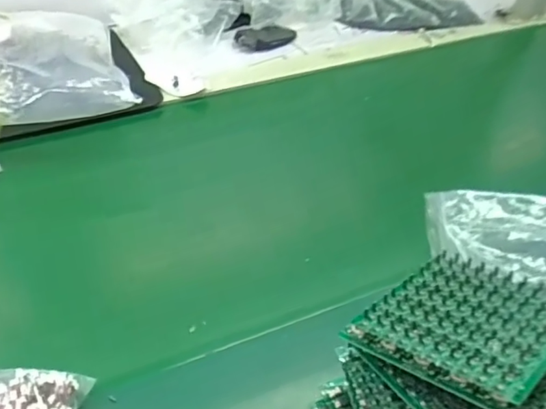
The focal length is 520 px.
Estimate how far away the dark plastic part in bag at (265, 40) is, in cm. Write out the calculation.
Edge pixels: (234, 42), (296, 35)
Real size ≈ 10.5 cm
Size in the image = √((296 - 234)² + (42 - 35)²) = 62 px
Distance = focal length · real size / size in the image = 520 · 10.5 / 62 = 88.1 cm
